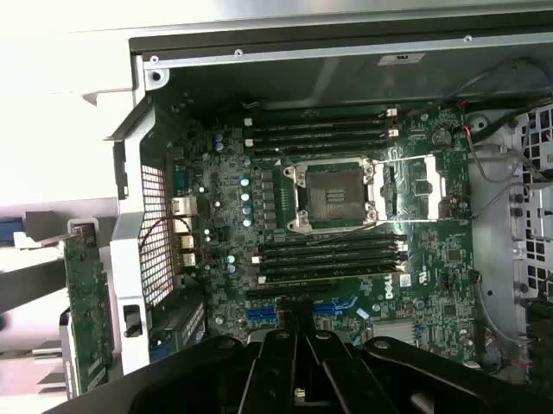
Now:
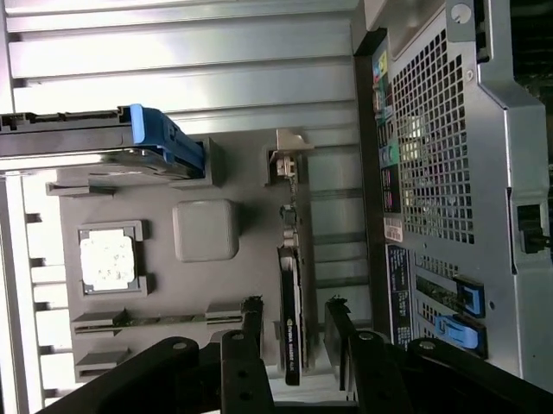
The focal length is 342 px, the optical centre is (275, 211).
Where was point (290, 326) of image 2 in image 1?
[68, 367]
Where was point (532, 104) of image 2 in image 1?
[130, 238]
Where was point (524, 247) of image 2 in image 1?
[126, 333]
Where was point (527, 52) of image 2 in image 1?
[297, 136]
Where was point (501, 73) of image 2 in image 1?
[135, 207]
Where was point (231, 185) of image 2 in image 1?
hidden
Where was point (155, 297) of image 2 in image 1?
[3, 335]
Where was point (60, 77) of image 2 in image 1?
out of view
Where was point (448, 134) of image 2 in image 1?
hidden
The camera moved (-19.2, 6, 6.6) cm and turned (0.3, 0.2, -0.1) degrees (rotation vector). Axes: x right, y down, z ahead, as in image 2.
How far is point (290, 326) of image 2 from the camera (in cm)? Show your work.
Match in image 1: (68, 367)
Lens distortion: small
Corrected for the turn = (68, 367) rotated by (-0.3, -0.2, 0.1) degrees = (66, 369)
Shift in x = 66 - 290 = -224 px
Pixels from centre = 66 - 275 = -209 px
Depth = (focal length * move right - pixels from centre * move ahead) / shift = (342 * (-19.2) - (-209) * 6.6) / (-224) = (-6566.4 - (-1379.4)) / (-224) = -5187 / (-224) = 23.2 cm
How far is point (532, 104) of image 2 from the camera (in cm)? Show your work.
Match in image 1: (130, 238)
Lens distortion: small
Corrected for the turn = (130, 238) rotated by (-0.3, -0.2, 0.1) degrees = (128, 240)
Shift in x = 128 - 532 = -404 px
Pixels from centre = 128 - 275 = -147 px
Depth = (focal length * move right - pixels from centre * move ahead) / shift = (342 * (-19.2) - (-147) * 6.6) / (-404) = (-6566.4 - (-970.2)) / (-404) = -5596.2 / (-404) = 13.9 cm
